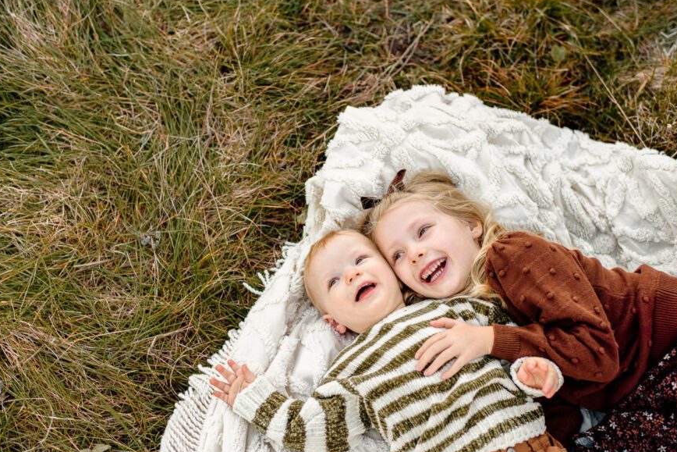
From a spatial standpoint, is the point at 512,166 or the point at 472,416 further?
the point at 512,166

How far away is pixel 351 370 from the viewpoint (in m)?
2.54

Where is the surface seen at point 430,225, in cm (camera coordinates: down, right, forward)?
(0, 38, 260)

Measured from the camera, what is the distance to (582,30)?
3.29m

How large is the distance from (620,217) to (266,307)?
1.69m

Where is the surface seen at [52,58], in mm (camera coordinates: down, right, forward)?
(-855, -1466, 3249)

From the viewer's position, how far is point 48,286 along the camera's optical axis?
2.99 meters

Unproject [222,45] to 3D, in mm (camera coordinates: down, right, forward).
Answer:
(-951, -611, 3327)

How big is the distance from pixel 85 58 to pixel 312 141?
1257 millimetres

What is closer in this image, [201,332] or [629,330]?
[629,330]

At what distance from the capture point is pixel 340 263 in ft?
8.63

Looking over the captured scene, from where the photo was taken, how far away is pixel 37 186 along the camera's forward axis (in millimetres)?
3153

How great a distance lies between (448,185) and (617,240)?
0.85 m

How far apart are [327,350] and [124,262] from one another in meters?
1.11

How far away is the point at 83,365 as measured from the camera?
2885 millimetres

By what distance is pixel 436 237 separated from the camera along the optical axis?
8.38 feet

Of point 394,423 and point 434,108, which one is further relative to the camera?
point 434,108

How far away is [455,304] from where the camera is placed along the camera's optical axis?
100 inches

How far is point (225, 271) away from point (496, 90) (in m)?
1.67

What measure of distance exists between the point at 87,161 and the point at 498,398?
2.27 meters

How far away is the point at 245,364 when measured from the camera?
2.70m
